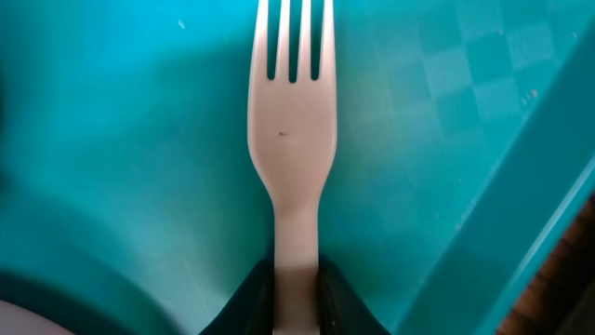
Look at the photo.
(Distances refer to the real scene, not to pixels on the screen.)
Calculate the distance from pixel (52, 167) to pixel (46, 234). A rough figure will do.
~2 cm
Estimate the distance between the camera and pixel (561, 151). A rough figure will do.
8 cm.
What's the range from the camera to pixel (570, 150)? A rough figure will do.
Approximately 8 cm.
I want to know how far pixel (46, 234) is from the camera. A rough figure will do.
About 9 cm from the camera.
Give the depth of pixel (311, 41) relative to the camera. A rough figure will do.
Somewhere near 8 cm.
